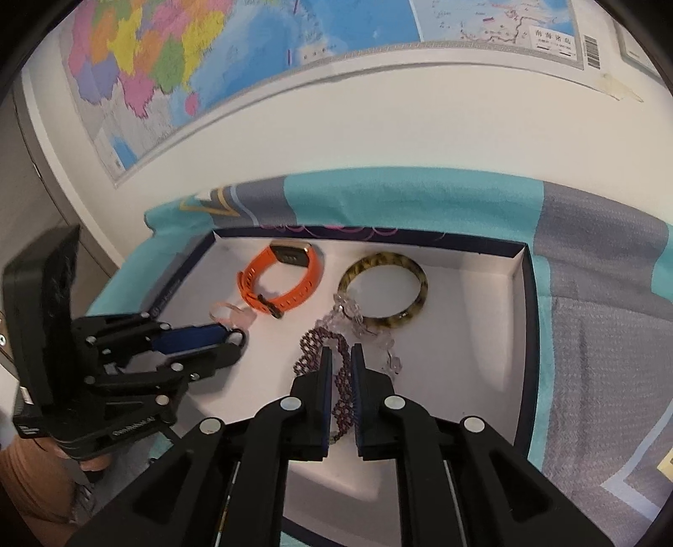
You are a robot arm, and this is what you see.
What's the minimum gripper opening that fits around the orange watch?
around 64 mm

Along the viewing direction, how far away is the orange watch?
around 202 mm

